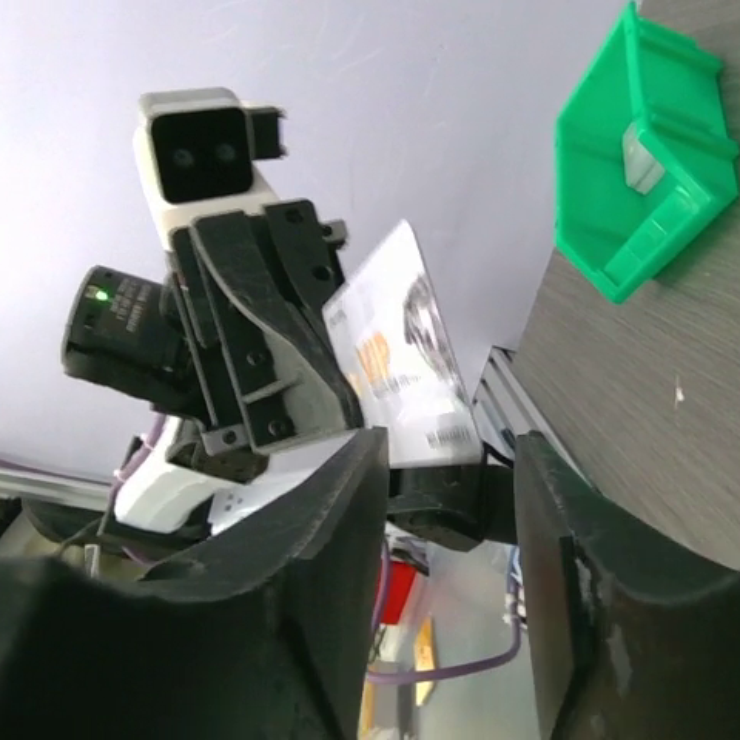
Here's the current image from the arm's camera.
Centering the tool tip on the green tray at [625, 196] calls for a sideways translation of 0.137 metres to the right.
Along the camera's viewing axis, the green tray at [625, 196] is 0.539 metres out.
